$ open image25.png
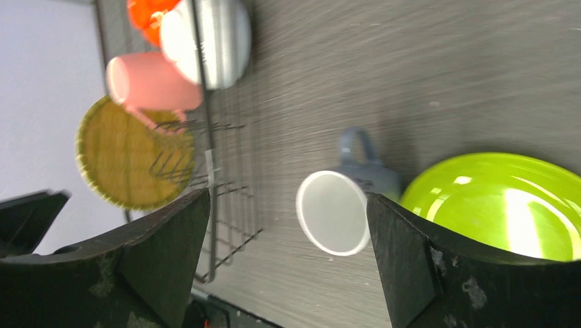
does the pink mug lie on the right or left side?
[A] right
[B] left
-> [B] left
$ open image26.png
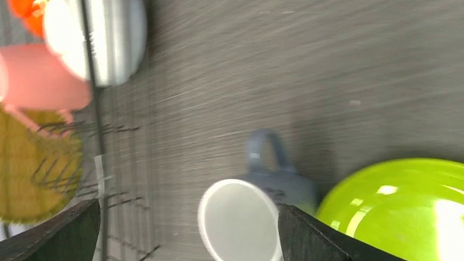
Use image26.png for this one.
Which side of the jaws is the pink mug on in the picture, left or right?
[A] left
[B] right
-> [A] left
